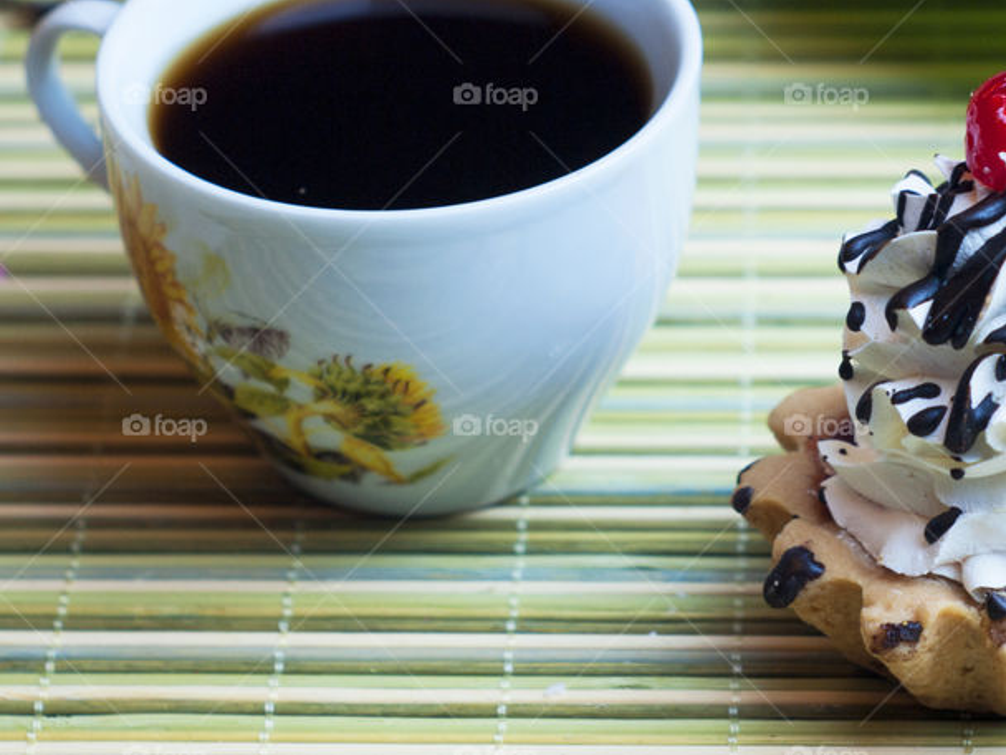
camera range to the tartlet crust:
35.0 centimetres
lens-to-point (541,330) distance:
36.7 centimetres
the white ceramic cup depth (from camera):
35.5 centimetres
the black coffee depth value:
39.1 centimetres
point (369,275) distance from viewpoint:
35.3 centimetres
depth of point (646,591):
38.1 centimetres
